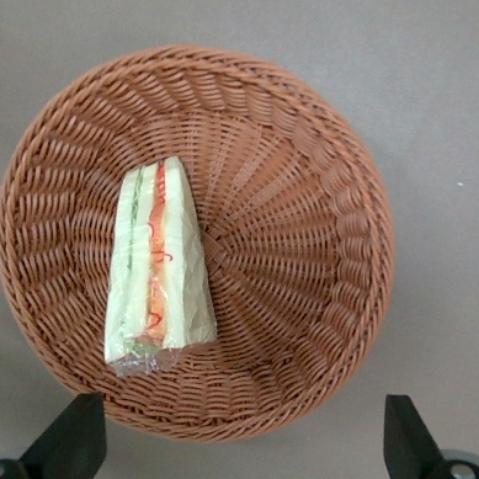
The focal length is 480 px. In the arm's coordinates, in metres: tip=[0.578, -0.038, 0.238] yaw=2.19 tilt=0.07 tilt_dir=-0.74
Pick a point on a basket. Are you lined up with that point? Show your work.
Basket: at (289, 196)
Spot straight below the gripper: (285, 264)
Error right in the picture ≈ 0.004 m
Error up in the picture ≈ 0.055 m
Picture right, in the arm's axes = (cos(yaw), sin(yaw)) = (cos(2.19), sin(2.19)) = (-0.580, 0.814)
Picture up, in the arm's axes = (-sin(yaw), cos(yaw)) = (-0.814, -0.580)
Move = error right × picture right + error up × picture up = 0.004 × (-0.580, 0.814) + 0.055 × (-0.814, -0.580) = (-0.047, -0.029) m
New position = tip + move = (0.578, -0.038) + (-0.047, -0.029) = (0.531, -0.067) m
Length of the move = √((-0.047)² + (-0.029)²) = 0.055 m
Lined up (within 0.02 m)? 0.055 ≥ 0.02, so no
